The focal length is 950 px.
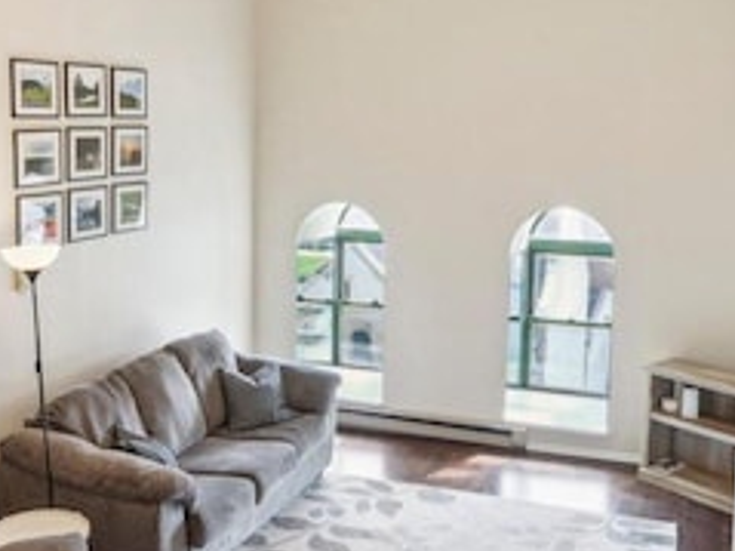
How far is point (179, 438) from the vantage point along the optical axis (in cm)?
519

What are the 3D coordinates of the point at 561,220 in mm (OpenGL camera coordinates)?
(1304, 392, -6742)

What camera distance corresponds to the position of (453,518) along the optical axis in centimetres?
552

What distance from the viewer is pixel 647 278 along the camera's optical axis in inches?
253

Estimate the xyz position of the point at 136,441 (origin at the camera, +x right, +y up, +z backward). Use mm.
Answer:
(-1152, -818, -4607)

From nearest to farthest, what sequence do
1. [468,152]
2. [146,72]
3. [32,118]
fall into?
[32,118] < [146,72] < [468,152]

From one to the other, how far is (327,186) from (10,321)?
119 inches

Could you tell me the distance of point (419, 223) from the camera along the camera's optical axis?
6.86 metres

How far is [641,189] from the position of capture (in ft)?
20.9

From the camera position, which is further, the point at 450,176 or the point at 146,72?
the point at 450,176

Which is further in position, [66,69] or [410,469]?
[410,469]

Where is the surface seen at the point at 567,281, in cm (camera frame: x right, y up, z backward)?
(135, -3, -679)

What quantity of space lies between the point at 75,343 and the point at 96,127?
1.20 meters

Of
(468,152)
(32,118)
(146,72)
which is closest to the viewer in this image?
(32,118)

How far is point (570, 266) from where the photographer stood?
6773 millimetres

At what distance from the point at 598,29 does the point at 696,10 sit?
58 centimetres

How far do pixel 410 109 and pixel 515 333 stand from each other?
1760 mm

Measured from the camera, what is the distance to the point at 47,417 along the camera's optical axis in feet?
14.6

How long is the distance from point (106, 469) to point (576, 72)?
4.00 m

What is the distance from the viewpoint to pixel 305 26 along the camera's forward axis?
6935 millimetres

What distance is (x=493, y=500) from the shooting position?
19.1 feet

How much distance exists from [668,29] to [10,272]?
4285 millimetres

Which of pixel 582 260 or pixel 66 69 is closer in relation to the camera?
pixel 66 69
